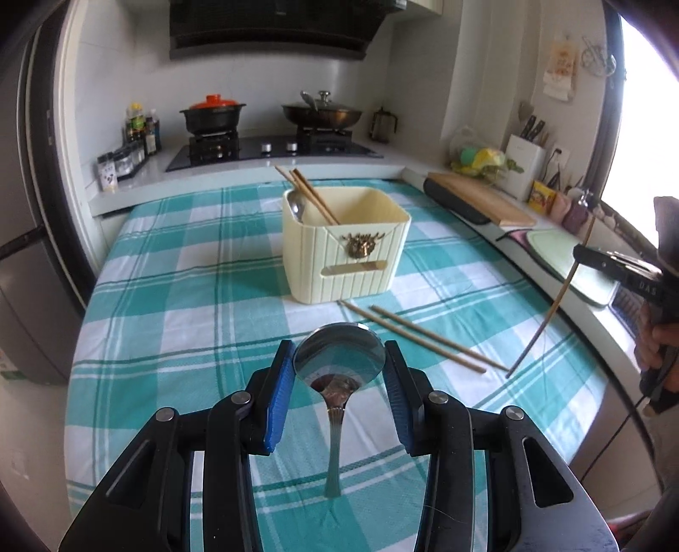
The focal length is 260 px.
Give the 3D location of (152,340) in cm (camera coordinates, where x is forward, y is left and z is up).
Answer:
(27.9, 24.5, -7.9)

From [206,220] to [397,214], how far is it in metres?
0.412

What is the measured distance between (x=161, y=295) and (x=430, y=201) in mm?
745

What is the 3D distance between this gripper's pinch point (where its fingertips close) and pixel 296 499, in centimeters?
17.4

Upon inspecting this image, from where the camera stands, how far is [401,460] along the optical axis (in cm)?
21.3

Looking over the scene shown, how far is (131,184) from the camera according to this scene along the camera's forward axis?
548mm

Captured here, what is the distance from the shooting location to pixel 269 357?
29.6cm

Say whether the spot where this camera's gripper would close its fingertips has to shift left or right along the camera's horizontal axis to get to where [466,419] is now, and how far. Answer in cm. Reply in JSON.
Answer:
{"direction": "right", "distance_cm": 4.0}

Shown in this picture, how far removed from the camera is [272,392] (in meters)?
0.081

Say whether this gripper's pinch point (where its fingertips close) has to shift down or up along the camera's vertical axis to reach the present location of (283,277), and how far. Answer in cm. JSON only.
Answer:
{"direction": "up", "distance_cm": 4.0}

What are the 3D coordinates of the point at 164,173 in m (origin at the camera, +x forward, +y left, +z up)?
(0.612, 0.517, 0.322)

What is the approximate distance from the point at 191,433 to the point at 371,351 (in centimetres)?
8.1

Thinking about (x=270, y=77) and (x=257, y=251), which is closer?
(x=257, y=251)

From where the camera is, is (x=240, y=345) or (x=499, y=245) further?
(x=499, y=245)

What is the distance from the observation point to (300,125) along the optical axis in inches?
33.55

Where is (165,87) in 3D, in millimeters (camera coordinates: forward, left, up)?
(719, 754, 851)

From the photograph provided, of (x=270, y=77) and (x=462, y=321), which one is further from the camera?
(x=270, y=77)

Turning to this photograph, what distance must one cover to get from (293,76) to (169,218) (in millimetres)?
928

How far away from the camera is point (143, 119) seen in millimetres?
686

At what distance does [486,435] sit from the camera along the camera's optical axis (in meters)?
0.064

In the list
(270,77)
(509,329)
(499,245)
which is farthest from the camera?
(270,77)

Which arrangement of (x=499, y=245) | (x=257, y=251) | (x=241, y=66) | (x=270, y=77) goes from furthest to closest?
(x=270, y=77) > (x=241, y=66) > (x=499, y=245) > (x=257, y=251)

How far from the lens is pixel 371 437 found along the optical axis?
0.766 feet

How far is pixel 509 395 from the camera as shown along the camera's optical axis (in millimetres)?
274

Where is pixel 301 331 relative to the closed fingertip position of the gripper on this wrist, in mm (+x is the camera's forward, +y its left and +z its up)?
(202, 47, -30)

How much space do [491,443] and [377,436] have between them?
20.4 centimetres

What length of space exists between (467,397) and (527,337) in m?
0.190
